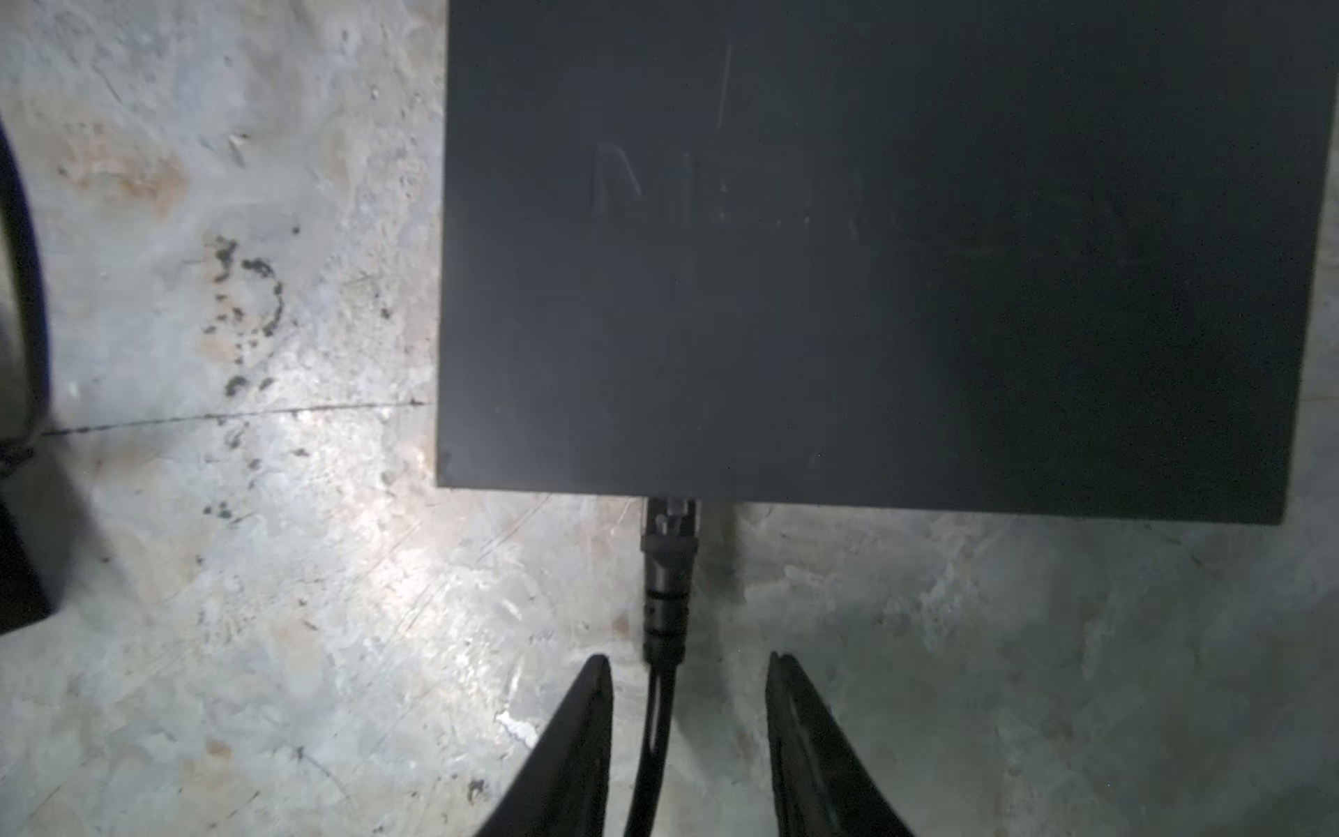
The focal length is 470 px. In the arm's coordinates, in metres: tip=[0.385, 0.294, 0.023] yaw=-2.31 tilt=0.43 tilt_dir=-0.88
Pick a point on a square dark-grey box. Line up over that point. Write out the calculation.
Square dark-grey box: pixel (869, 290)
Where the gripper would land: (682, 671)
Offset right in the image: about 0.033 m
Offset up in the image: about 0.071 m
Image right, in the arm's axes = (cos(yaw), sin(yaw)) = (cos(-2.31), sin(-2.31)) = (-0.674, -0.739)
Image up, in the arm's axes = (-sin(yaw), cos(yaw)) = (0.739, -0.674)
Move = offset right * image right + offset up * image up = 0.033 * (-0.674, -0.739) + 0.071 * (0.739, -0.674) = (0.030, -0.072) m
New position = tip + move = (0.385, 0.294) + (0.030, -0.072) = (0.415, 0.222) m
Distance to move = sqrt(0.030^2 + (-0.072)^2) = 0.078 m
Lined up to begin with (within 0.02 m)? 0.078 >= 0.02, so no
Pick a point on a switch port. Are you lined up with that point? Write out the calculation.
Switch port: pixel (671, 508)
Where the gripper would land: (682, 671)
Offset right in the image: about -0.003 m
Offset up in the image: about 0.034 m
Image right, in the arm's axes = (cos(yaw), sin(yaw)) = (cos(-2.31), sin(-2.31)) = (-0.674, -0.739)
Image up, in the arm's axes = (-sin(yaw), cos(yaw)) = (0.739, -0.674)
Move = offset right * image right + offset up * image up = -0.003 * (-0.674, -0.739) + 0.034 * (0.739, -0.674) = (0.027, -0.021) m
New position = tip + move = (0.385, 0.294) + (0.027, -0.021) = (0.412, 0.273) m
Distance to move = sqrt(0.027^2 + (-0.021)^2) = 0.034 m
Lined up (within 0.02 m)? 0.034 >= 0.02, so no
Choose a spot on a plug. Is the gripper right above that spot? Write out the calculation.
Plug: pixel (668, 559)
Where the gripper would land: (682, 671)
Offset right in the image: about -0.003 m
Offset up in the image: about 0.024 m
Image right, in the arm's axes = (cos(yaw), sin(yaw)) = (cos(-2.31), sin(-2.31)) = (-0.674, -0.739)
Image up, in the arm's axes = (-sin(yaw), cos(yaw)) = (0.739, -0.674)
Move = offset right * image right + offset up * image up = -0.003 * (-0.674, -0.739) + 0.024 * (0.739, -0.674) = (0.020, -0.014) m
New position = tip + move = (0.385, 0.294) + (0.020, -0.014) = (0.405, 0.280) m
Distance to move = sqrt(0.020^2 + (-0.014)^2) = 0.024 m
Lined up (within 0.02 m)? 0.024 >= 0.02, so no
